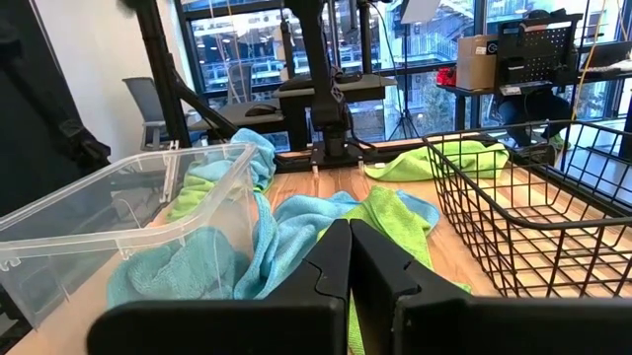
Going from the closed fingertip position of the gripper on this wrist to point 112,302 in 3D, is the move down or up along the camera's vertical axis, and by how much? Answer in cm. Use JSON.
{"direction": "down", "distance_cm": 7.5}

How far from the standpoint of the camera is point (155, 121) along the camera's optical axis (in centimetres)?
290.0

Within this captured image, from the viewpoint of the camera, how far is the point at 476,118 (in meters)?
3.022

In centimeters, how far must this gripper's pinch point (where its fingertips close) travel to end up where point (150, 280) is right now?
19.4

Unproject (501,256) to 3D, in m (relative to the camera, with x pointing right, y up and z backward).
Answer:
(0.193, -0.086, -0.342)

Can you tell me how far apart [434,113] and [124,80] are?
3.205 m

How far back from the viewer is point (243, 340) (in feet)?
0.115

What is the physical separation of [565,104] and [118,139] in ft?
12.639

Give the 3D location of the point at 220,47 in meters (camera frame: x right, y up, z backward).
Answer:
(-1.126, 1.440, -3.529)

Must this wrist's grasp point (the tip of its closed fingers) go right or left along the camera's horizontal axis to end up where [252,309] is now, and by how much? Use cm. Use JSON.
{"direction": "left", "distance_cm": 1.8}

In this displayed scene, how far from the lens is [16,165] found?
1872 millimetres

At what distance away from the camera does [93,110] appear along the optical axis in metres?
2.790

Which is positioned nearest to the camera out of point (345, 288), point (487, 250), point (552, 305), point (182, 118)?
point (552, 305)

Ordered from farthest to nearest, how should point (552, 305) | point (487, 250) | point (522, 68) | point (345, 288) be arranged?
1. point (522, 68)
2. point (487, 250)
3. point (345, 288)
4. point (552, 305)

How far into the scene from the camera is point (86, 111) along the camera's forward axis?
2720 millimetres

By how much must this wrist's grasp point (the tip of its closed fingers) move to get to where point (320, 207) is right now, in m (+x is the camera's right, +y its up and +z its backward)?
(-0.013, -0.024, -0.341)

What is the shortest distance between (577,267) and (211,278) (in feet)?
1.263

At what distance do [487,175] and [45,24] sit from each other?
10.472 ft

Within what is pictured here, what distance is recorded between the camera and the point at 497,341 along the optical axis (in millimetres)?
35

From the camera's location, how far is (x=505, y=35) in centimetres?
207.9

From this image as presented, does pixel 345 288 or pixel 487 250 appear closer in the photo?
pixel 345 288

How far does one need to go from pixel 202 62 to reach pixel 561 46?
10.860ft

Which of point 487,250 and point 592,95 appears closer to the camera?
point 487,250

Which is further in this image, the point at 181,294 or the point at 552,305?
the point at 181,294

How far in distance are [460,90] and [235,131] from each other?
2.155 m

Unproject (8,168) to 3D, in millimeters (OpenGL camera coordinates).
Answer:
(-1815, 53, -1826)

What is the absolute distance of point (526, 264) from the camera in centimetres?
36.2
